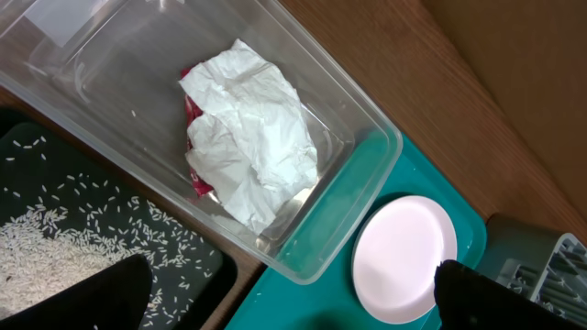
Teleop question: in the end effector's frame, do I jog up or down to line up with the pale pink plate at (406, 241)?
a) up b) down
b)
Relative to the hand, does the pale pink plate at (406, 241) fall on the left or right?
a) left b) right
b)
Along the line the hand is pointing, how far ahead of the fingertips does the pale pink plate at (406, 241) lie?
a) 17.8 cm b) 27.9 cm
b)
